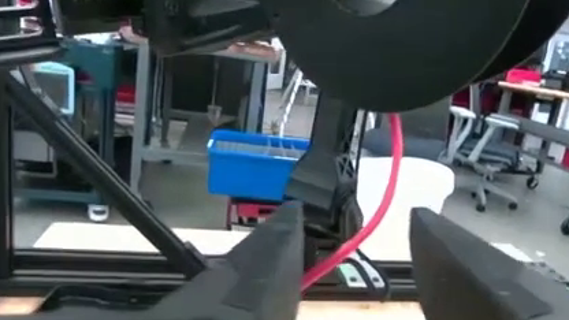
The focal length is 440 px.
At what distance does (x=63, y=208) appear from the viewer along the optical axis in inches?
93.40

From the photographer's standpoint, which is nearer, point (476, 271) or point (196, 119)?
point (476, 271)

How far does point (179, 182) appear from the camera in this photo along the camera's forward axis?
2.879 m

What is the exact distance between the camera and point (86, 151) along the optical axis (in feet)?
1.538

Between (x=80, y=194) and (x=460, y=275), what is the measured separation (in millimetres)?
2452

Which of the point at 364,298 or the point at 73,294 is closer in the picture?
the point at 73,294

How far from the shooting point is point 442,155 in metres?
2.771

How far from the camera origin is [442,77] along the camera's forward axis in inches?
3.08

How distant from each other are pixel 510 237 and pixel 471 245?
3146 millimetres

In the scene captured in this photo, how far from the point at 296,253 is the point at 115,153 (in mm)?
2630

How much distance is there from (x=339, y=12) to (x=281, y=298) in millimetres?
57

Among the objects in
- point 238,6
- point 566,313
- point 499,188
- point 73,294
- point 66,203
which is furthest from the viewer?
point 499,188

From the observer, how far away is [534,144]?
3.606 meters

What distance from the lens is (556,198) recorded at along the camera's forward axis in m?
3.622

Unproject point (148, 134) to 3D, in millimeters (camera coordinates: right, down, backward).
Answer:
(-726, -138, -2439)

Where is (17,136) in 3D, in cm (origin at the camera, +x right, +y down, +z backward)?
(-130.4, -11.9, -225.4)

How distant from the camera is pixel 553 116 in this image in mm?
3535
